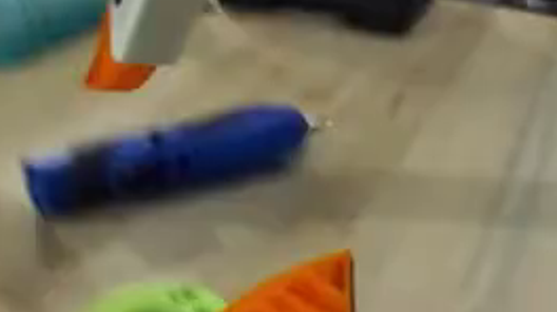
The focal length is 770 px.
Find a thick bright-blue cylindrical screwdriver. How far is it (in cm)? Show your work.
Position in the image: (212, 150)
Edge pixels: (30, 192), (308, 126)
Size in pixels = √((308 - 30)² + (192 - 126)²) = 286 px
Physical size ≈ 20.3 cm
Depth = focal length · physical size / size in pixels = 770 · 20.3 / 286 = 54.7 cm
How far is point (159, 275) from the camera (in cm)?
47.3
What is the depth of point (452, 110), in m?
0.691
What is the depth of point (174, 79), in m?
0.713
